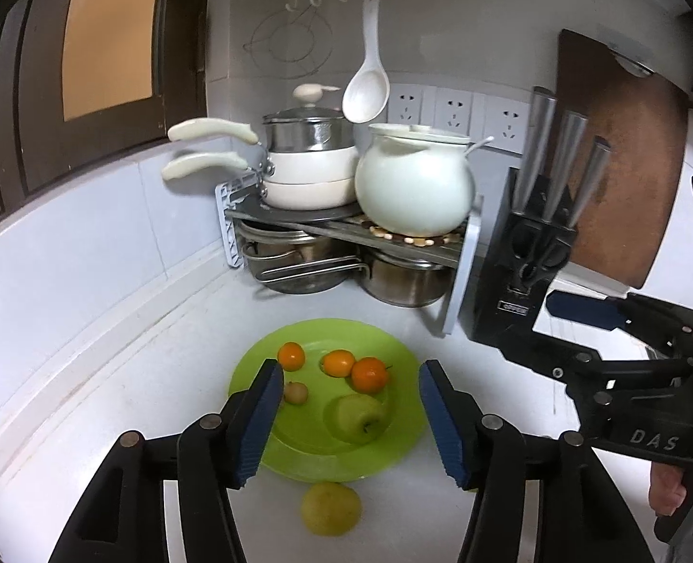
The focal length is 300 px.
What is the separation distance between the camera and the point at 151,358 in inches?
13.59

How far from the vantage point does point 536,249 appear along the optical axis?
0.28 metres

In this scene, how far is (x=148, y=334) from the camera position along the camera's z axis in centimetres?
38.4

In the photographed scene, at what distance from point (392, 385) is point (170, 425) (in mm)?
266

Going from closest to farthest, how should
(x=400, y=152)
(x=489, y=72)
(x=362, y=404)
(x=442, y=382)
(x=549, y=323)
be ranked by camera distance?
(x=442, y=382) → (x=362, y=404) → (x=400, y=152) → (x=489, y=72) → (x=549, y=323)

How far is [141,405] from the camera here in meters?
0.28

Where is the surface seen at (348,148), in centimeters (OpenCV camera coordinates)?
(0.3, -20.0, 40.9)

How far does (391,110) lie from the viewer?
0.46 metres

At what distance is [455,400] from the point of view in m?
0.09

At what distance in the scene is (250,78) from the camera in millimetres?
407

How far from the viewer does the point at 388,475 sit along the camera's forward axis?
23.7 centimetres

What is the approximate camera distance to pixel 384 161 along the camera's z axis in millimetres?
311

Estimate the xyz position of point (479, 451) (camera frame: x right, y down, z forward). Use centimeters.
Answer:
(3.6, 4.6, 6.4)

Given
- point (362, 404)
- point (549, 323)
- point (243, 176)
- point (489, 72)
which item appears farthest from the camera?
point (243, 176)

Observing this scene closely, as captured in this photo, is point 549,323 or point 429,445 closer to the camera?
point 429,445

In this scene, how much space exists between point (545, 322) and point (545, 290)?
147 millimetres

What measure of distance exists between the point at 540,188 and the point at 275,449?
1.261 ft

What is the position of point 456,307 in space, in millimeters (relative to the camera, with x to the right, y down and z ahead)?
(137, 32, 350)

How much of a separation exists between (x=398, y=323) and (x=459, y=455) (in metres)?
0.36

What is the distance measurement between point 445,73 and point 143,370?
2.138 feet

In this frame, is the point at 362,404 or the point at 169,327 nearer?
the point at 362,404

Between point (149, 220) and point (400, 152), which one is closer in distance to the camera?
point (400, 152)

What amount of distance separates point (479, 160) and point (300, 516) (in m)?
0.55
